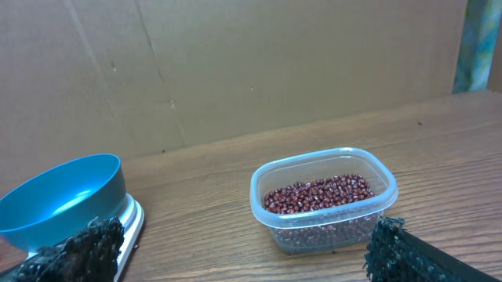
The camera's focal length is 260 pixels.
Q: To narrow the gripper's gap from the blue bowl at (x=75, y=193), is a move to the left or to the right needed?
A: Left.
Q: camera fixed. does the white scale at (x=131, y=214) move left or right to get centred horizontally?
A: Right.
